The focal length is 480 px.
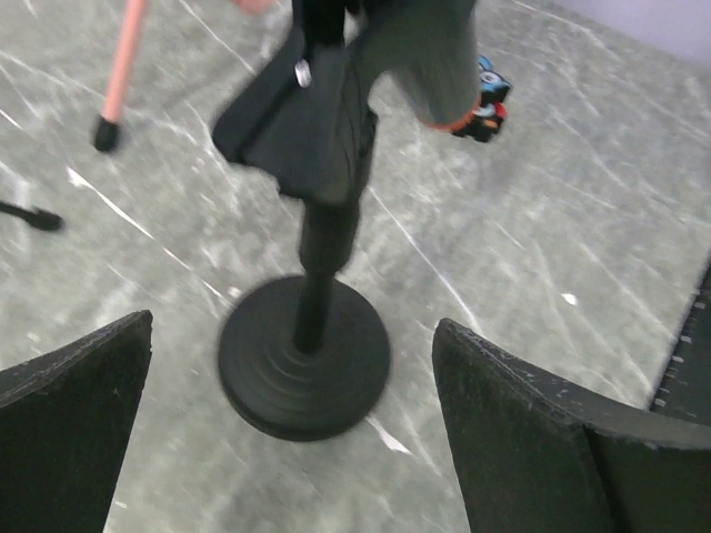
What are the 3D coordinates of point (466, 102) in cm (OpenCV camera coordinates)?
(4.7, -7.0, 21.1)

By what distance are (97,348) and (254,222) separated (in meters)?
0.259

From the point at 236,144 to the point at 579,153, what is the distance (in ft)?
1.390

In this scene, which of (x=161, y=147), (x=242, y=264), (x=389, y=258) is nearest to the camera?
(x=242, y=264)

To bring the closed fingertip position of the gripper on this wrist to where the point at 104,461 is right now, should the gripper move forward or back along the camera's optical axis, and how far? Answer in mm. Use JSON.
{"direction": "back", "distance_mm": 37}

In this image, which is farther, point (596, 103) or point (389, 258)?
point (596, 103)

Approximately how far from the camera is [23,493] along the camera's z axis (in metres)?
0.078

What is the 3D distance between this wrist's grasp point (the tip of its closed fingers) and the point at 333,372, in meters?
0.148

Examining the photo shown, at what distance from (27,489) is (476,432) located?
0.092 m

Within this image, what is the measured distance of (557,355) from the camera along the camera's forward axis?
33.8 cm

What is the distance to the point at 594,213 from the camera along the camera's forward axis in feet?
1.397

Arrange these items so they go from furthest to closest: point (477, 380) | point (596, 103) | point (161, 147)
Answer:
1. point (596, 103)
2. point (161, 147)
3. point (477, 380)

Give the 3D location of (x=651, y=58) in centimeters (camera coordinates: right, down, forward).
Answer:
(34.8, -24.6, 59.7)

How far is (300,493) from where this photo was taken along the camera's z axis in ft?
0.851

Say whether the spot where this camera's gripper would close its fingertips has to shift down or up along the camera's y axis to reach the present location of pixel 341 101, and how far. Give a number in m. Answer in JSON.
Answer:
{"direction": "up", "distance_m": 0.062}

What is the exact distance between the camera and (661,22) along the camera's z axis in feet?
2.066

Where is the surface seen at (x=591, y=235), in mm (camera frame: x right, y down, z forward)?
(191, -25, 409)

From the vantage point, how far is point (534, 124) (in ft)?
1.593

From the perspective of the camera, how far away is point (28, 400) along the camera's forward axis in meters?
0.079

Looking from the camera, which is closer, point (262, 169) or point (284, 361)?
point (262, 169)

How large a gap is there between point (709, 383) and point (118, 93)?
47.4cm

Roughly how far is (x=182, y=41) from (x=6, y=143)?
20.5cm

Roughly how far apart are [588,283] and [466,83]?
240mm

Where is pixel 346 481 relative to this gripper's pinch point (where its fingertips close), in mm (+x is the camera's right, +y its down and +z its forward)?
(14, 102, 119)

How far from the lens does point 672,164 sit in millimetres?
482

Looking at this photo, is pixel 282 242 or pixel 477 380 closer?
pixel 477 380

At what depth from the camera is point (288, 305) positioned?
0.310 metres
